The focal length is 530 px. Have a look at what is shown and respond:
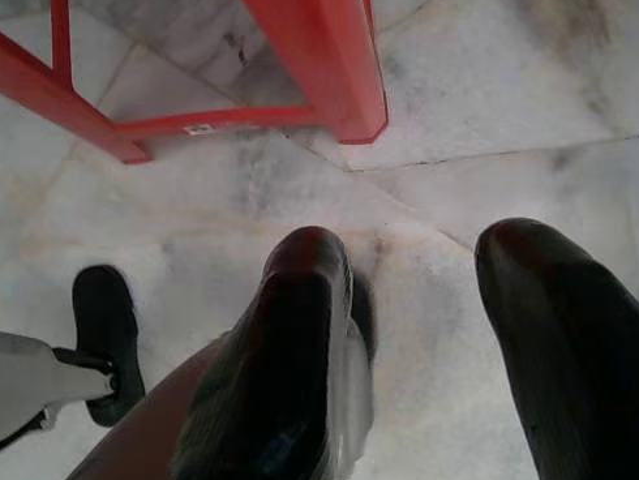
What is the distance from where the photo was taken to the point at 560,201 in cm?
58.6

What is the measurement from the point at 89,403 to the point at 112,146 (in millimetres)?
297

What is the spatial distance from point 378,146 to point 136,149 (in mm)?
271

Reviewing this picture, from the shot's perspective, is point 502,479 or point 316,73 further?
point 502,479

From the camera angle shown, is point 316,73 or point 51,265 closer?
point 316,73

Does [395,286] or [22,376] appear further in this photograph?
[395,286]

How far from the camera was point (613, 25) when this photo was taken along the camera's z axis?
0.58 meters

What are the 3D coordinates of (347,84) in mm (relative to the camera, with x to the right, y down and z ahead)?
(22, -122, 410)

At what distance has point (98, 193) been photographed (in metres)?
0.65

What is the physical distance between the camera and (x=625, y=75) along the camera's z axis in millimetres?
577

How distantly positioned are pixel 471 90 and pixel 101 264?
48.5 cm

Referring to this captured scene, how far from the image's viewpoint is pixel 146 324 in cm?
65.2

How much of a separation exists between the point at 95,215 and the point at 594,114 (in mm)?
594

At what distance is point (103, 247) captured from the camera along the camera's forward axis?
65.4 centimetres

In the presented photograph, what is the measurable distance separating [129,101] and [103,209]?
13.5cm

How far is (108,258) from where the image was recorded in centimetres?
65.3

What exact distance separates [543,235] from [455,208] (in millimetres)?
526

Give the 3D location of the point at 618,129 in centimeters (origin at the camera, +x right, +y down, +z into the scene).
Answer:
(33.4, -12.3, 57.9)

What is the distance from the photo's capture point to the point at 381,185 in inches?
24.00

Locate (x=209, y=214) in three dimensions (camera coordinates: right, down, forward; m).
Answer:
(-0.130, -0.031, 0.636)

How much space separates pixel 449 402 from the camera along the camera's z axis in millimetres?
608
